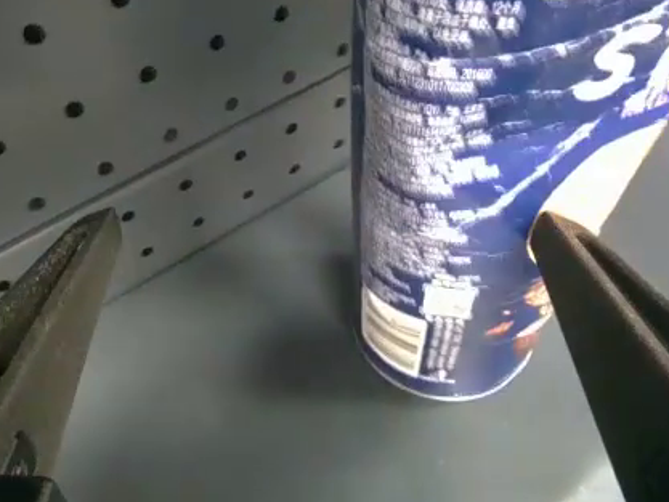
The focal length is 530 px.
What depth would a depth sensor at the camera report for the spot at pixel <305, 113>? 0.214 meters
Which would the camera see as farther away: the spot at pixel <106, 226> or the spot at pixel <196, 180>? the spot at pixel <196, 180>
Depth reading at the spot at pixel <50, 210>? 0.166 meters
Let me know the depth of the spot at pixel <5, 435>. 0.070 meters
Along the viewing direction, how far away is the spot at pixel <156, 267>? 0.215 meters
